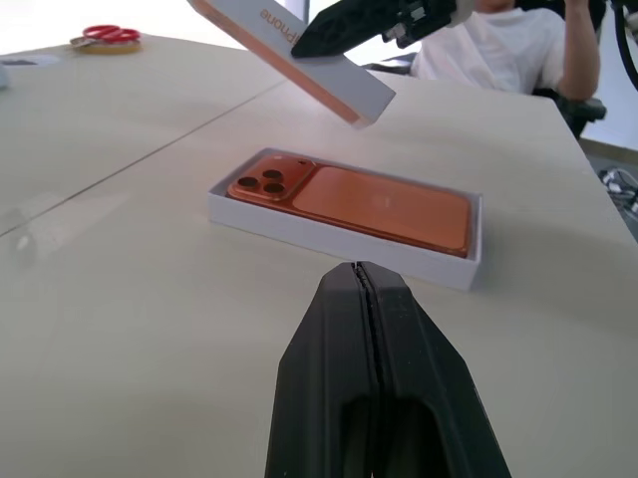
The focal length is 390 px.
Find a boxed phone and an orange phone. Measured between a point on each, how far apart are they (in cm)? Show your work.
Boxed phone: at (262, 25), depth ≈ 24.7 cm
Orange phone: at (369, 203), depth ≈ 26.6 cm
Difference across the image ≈ 13.2 cm
Depth difference = 26.6 − 24.7 = 1.9 cm
Straight-line distance = √(difference across the image² + depth difference²) = √(13.2² + 1.9²) = 13.3 cm
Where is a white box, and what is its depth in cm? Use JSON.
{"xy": [437, 268], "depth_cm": 23.1}
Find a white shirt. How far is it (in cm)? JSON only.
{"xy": [510, 50], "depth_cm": 90.5}
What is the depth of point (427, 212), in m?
0.26
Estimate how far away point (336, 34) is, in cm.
24.3
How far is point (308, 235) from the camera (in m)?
0.25
